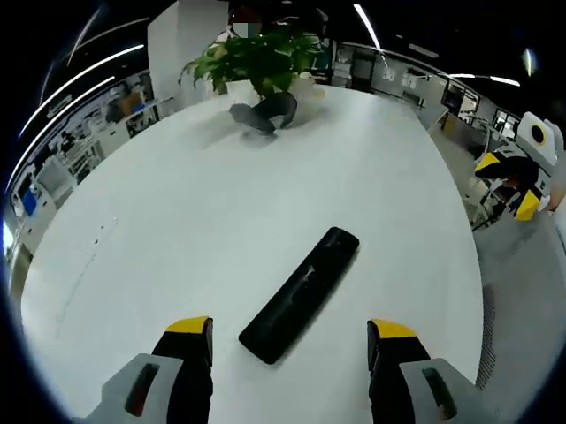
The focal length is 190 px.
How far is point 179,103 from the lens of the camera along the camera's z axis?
70.68 inches

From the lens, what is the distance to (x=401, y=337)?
0.236ft

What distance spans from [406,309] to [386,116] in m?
0.743

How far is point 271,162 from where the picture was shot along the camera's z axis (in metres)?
0.304

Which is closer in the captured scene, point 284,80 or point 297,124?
point 284,80

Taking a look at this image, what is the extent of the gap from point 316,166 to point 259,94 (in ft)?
0.915

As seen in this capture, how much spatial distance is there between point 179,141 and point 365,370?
58.3 cm

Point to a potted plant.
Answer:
(256,58)

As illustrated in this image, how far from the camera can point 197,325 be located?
0.084 metres

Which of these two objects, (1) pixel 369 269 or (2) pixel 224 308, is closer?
(2) pixel 224 308

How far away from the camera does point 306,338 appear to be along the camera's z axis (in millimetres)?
139

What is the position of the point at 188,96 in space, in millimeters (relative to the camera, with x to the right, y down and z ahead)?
(-1322, -1667, 1665)

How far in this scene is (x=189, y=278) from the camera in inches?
6.66

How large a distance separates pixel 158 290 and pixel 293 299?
0.147 m

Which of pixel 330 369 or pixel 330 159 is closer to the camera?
pixel 330 369

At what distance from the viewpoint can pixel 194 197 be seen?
0.815 feet

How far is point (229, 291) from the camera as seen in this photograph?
165mm

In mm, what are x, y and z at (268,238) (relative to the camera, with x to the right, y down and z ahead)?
(-27, 12, 205)
